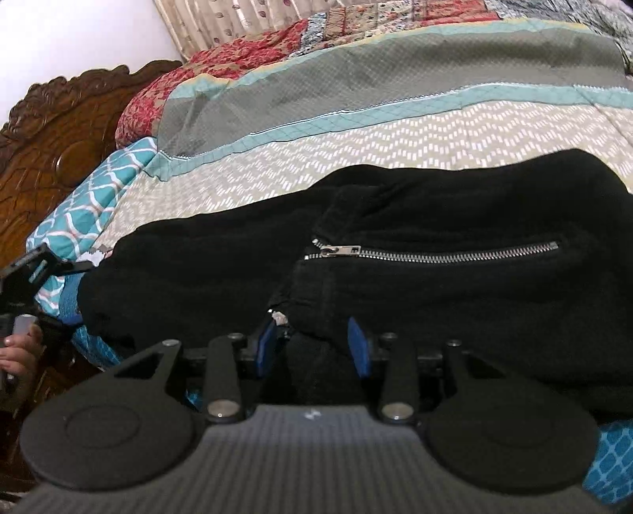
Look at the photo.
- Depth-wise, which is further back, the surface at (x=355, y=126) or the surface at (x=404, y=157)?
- The surface at (x=355, y=126)
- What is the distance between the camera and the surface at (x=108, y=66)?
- Approximately 0.906 m
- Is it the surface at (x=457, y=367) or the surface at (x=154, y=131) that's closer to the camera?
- The surface at (x=457, y=367)
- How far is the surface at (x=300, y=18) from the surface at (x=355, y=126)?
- Approximately 1.029 m
